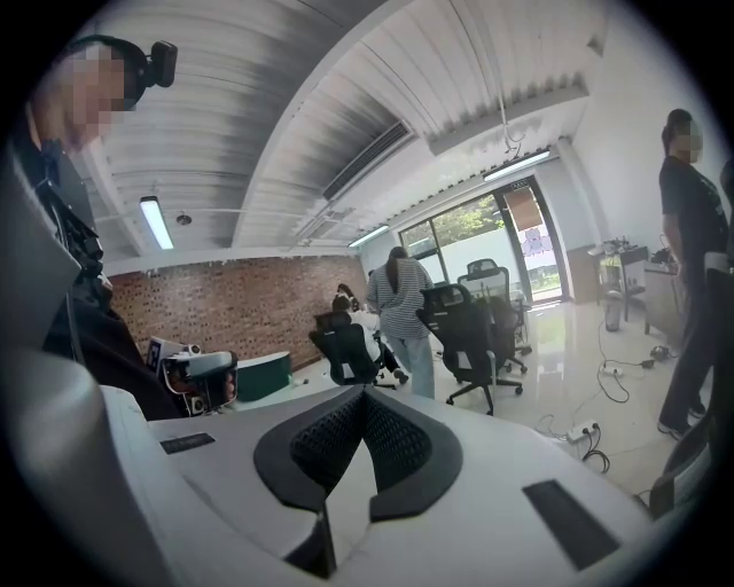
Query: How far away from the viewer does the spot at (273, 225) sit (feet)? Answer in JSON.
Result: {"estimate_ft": 13.2}
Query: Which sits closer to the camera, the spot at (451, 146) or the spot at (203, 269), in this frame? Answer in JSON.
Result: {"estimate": "spot at (451, 146)"}
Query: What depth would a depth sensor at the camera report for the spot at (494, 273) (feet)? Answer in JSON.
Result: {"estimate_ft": 5.9}
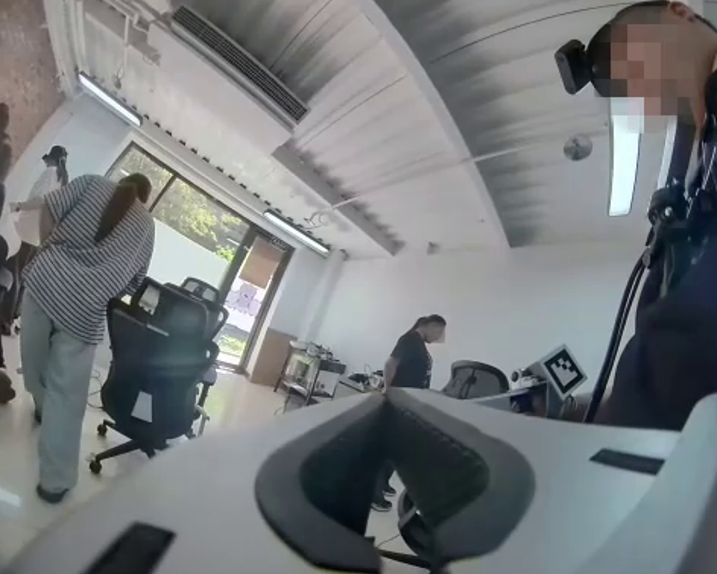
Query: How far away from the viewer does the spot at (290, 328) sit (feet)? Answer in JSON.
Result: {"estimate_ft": 18.9}
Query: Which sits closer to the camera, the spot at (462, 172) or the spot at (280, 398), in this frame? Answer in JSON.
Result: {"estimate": "spot at (462, 172)"}
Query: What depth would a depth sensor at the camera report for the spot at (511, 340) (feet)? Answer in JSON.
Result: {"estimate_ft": 9.8}
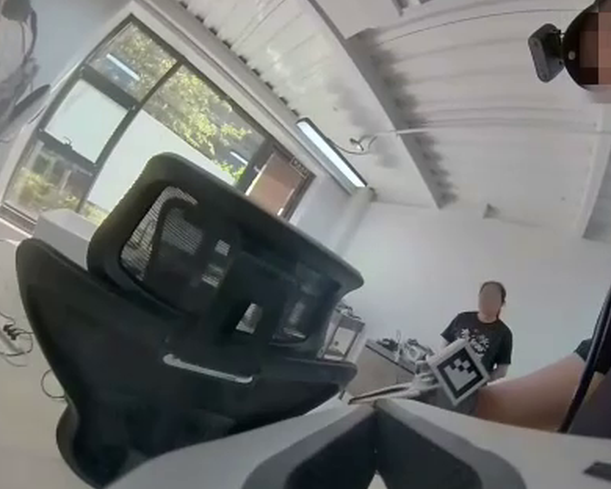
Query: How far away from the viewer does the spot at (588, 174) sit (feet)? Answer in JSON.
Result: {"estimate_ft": 4.8}
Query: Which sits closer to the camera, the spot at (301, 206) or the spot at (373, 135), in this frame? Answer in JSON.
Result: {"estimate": "spot at (373, 135)"}
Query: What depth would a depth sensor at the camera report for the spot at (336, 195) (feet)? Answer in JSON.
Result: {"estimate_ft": 17.7}
